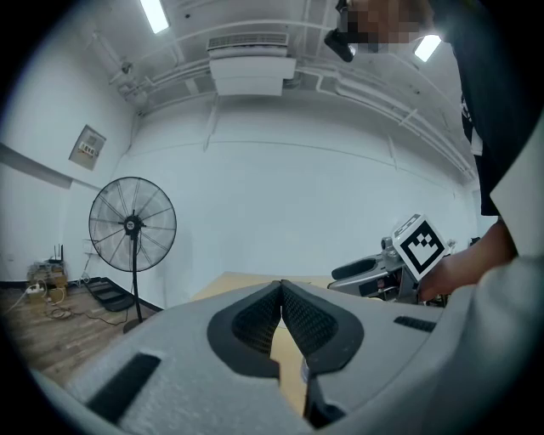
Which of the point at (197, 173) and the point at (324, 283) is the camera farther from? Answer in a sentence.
Given the point at (197, 173) and the point at (324, 283), the farther one from the lens is the point at (197, 173).

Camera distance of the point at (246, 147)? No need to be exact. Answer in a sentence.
The photo places the point at (246, 147) at a depth of 1.3 meters.

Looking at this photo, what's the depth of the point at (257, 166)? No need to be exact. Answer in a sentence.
Looking through the camera, the point at (257, 166) is about 1.3 meters away.

